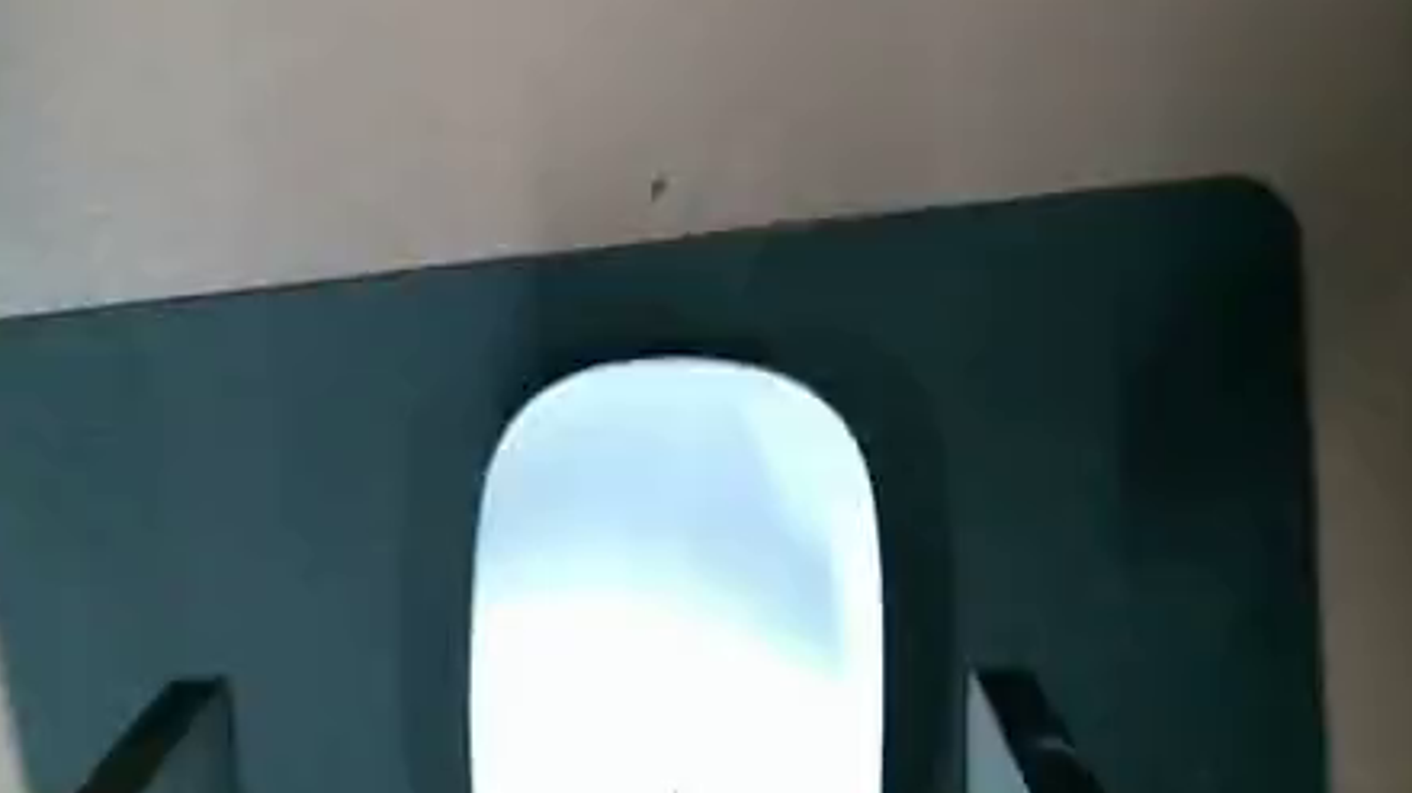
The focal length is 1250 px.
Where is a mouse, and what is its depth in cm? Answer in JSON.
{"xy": [672, 573], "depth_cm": 17.3}
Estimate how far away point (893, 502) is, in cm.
19.1
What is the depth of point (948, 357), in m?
0.187
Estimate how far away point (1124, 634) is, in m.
0.193
